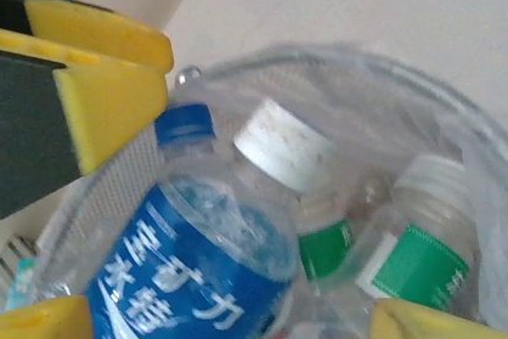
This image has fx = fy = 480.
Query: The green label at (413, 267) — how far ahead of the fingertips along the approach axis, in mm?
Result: 64
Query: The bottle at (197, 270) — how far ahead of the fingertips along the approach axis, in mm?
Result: 49
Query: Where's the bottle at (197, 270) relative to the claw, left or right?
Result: left
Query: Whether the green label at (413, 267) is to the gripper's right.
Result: Yes.
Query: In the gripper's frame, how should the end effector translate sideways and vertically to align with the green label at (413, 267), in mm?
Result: right by 65; down by 41
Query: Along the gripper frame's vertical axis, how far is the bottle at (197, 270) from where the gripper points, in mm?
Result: down by 30
